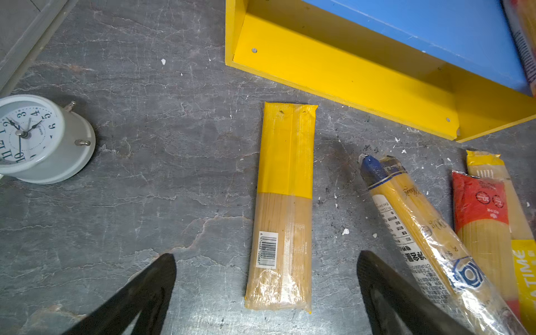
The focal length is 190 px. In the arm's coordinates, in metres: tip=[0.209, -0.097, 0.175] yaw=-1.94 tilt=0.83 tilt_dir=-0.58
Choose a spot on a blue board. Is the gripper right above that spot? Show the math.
Blue board: pixel (460, 30)
Spot straight below the gripper: (237, 244)
Gap right in the image ≈ 0.277 m
Gap up in the image ≈ 0.252 m
Image right, in the arm's axes = (cos(yaw), sin(yaw)) = (cos(-1.94), sin(-1.94)) = (-0.361, -0.933)
Image up, in the arm's axes = (-sin(yaw), cos(yaw)) = (0.933, -0.361)
Move = gap right × image right + gap up × image up = 0.277 × (-0.361, -0.933) + 0.252 × (0.933, -0.361) = (0.135, -0.349) m
New position = tip + move = (0.209, -0.097) + (0.135, -0.349) = (0.344, -0.446) m
Distance to move = √(0.135² + (-0.349)²) = 0.374 m
Lined up (within 0.02 m)? 0.374 ≥ 0.02, so no
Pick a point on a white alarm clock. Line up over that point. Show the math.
White alarm clock: pixel (47, 137)
Spot straight below the gripper: (237, 244)
Gap right in the image ≈ -0.202 m
Gap up in the image ≈ 0.102 m
Image right, in the arm's axes = (cos(yaw), sin(yaw)) = (cos(-1.94), sin(-1.94)) = (-0.361, -0.933)
Image up, in the arm's axes = (-sin(yaw), cos(yaw)) = (0.933, -0.361)
Move = gap right × image right + gap up × image up = -0.202 × (-0.361, -0.933) + 0.102 × (0.933, -0.361) = (0.168, 0.152) m
New position = tip + move = (0.209, -0.097) + (0.168, 0.152) = (0.377, 0.055) m
Distance to move = √(0.168² + 0.152²) = 0.227 m
Lined up to begin with (within 0.02 m)? 0.227 ≥ 0.02, so no
